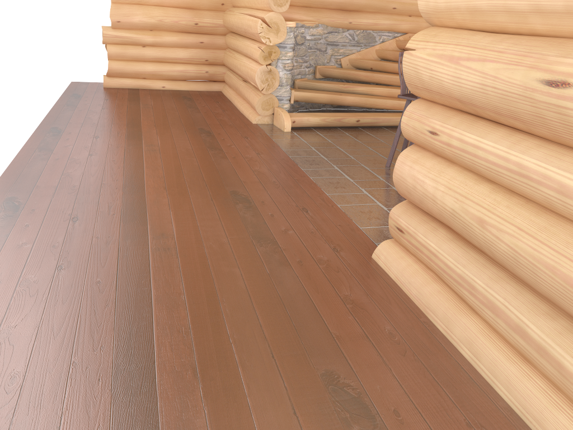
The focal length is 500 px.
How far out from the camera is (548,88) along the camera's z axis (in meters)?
2.12

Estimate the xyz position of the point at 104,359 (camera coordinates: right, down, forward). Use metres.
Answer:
(-0.90, 0.71, 2.46)

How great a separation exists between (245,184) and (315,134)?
8.57 feet

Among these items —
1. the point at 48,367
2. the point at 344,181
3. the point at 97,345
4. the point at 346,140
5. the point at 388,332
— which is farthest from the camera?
the point at 346,140

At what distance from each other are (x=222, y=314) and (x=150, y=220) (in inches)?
57.6

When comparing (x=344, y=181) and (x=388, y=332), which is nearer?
(x=388, y=332)

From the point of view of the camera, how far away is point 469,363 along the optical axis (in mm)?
2632

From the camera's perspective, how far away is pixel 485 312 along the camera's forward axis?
8.66 ft

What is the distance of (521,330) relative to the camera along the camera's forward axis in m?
2.38

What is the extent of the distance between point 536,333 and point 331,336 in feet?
3.37

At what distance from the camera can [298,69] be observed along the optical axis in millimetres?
8545

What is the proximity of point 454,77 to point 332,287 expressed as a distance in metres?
1.48

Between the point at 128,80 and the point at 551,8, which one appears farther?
the point at 128,80

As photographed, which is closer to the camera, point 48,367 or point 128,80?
point 48,367

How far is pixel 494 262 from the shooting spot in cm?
272

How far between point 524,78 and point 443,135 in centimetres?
70

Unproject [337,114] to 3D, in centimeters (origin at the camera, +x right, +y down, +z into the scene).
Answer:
(81, -159, 784)

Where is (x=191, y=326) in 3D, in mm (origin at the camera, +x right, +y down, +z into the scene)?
(-531, 618, 2759)

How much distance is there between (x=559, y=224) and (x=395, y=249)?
142 centimetres

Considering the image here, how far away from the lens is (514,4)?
246 centimetres

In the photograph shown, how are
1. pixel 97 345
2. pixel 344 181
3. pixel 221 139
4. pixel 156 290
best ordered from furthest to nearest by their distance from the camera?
pixel 221 139, pixel 344 181, pixel 156 290, pixel 97 345

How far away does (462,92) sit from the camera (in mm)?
2707

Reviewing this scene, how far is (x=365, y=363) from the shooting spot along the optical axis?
2572 millimetres
